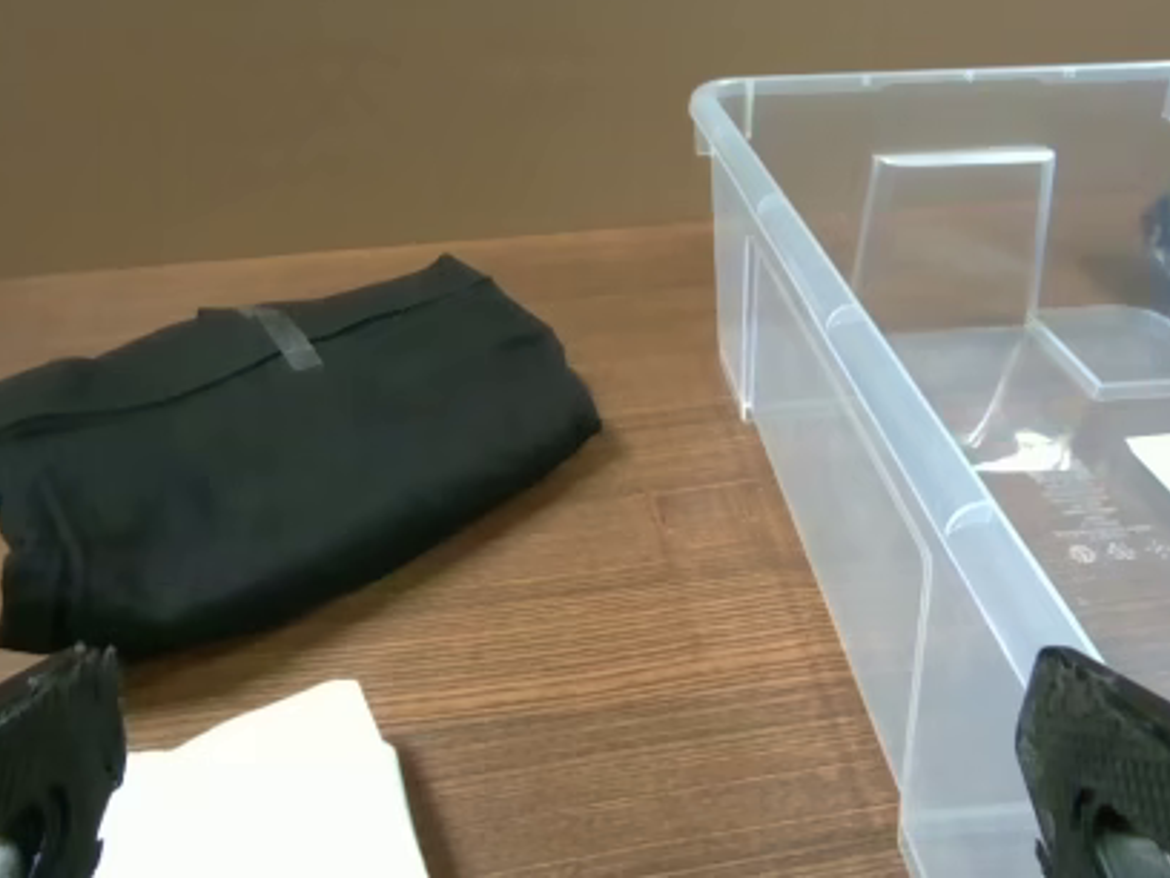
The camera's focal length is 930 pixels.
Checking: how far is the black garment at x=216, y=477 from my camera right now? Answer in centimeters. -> 34.4 cm or so.
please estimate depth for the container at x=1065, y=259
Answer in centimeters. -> Estimated at 49.1 cm.
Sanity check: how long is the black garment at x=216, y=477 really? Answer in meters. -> Somewhere around 0.224 m.
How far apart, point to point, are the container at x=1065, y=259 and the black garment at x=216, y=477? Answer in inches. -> Roughly 16.9 in in a straight line.
